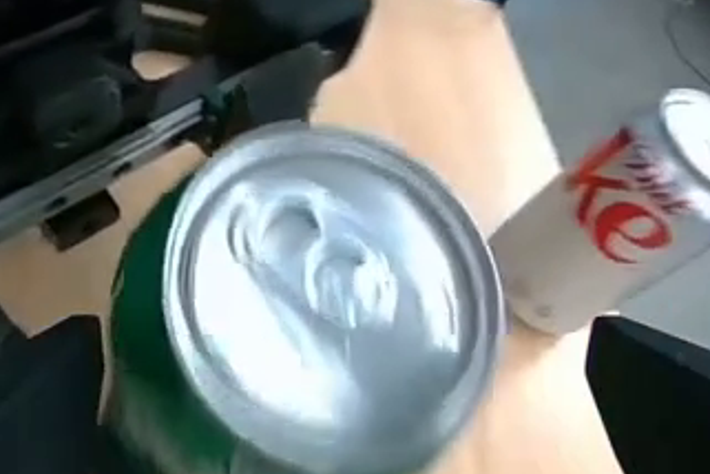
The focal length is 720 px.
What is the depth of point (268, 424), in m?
0.098
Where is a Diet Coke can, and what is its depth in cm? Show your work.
Pixel: (651, 200)
Edges: (588, 156), (670, 271)
Size in pixels = √((670 − 588)² + (271 − 156)²) = 141 px
Physical size ≈ 5.9 cm
Depth = focal length × physical size / size in pixels = 720 × 5.9 / 141 = 30.1 cm
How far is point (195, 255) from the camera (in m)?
0.103
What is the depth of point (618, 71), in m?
2.611
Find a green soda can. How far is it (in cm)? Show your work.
Pixel: (308, 306)
Edges: (111, 323), (503, 323)
Size in pixels = 503 − 111 = 392 px
Physical size ≈ 6.1 cm
Depth = focal length × physical size / size in pixels = 720 × 6.1 / 392 = 11.2 cm
